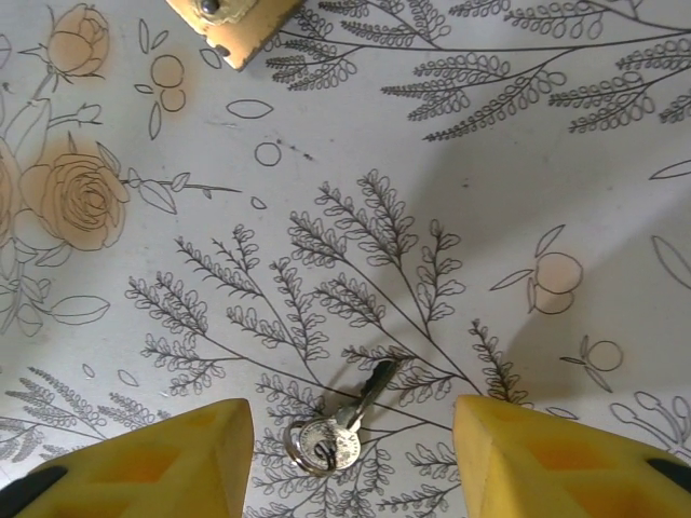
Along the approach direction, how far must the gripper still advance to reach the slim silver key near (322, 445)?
7 millimetres
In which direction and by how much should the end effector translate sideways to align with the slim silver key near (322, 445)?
left 8 millimetres
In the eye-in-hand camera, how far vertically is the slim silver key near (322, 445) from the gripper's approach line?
down 16 millimetres
